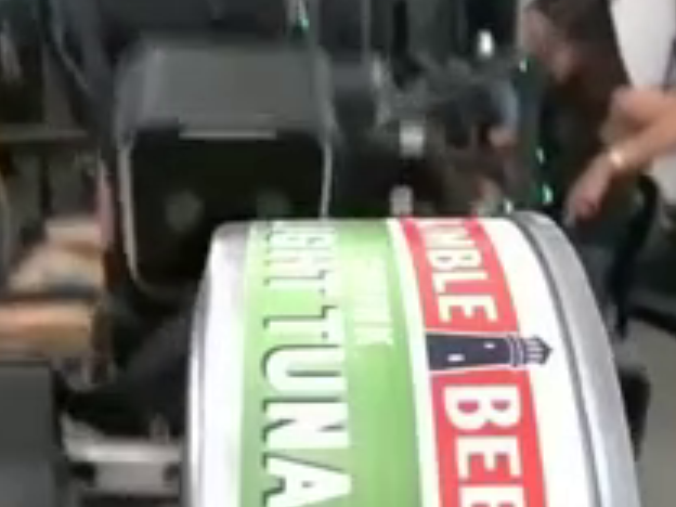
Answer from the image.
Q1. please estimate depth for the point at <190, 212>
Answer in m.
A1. Looks like 0.228 metres.

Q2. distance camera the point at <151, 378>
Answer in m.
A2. Around 0.222 metres.

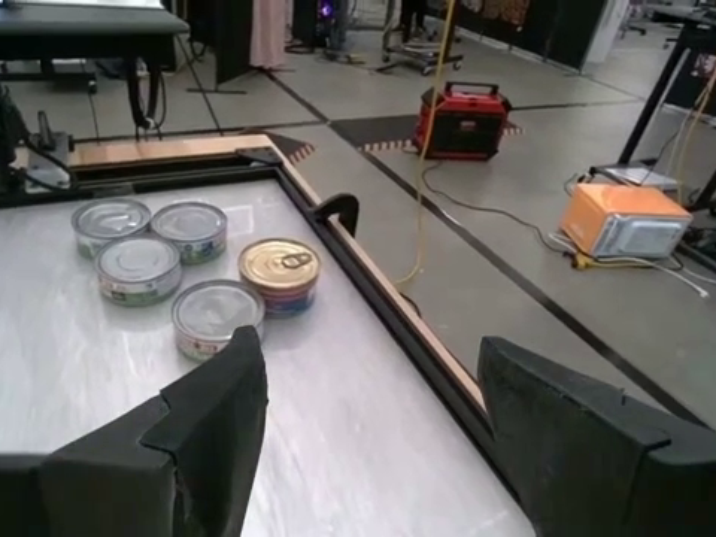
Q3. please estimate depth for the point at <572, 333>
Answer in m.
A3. Looks like 1.904 metres.

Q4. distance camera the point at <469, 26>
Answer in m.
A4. Around 5.921 metres.

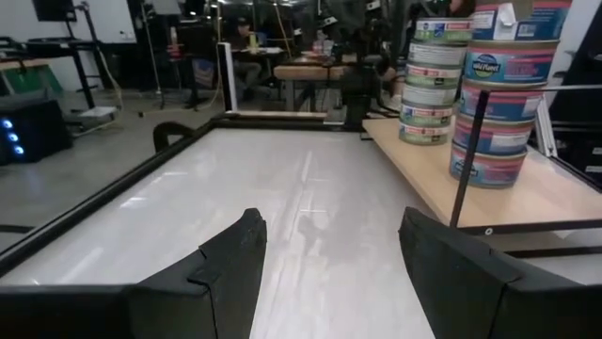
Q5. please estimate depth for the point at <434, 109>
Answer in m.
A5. Looks like 0.504 metres.

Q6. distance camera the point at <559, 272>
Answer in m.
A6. Around 0.315 metres.

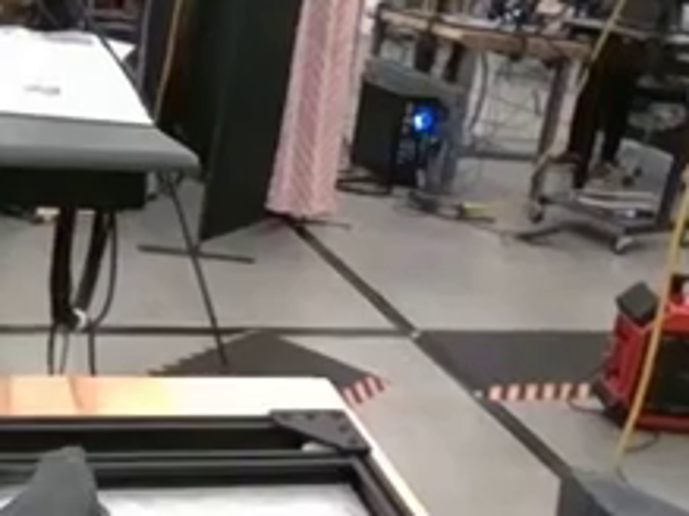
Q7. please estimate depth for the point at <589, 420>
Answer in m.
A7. Looks like 2.979 metres.

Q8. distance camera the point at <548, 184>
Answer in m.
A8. Around 5.387 metres.

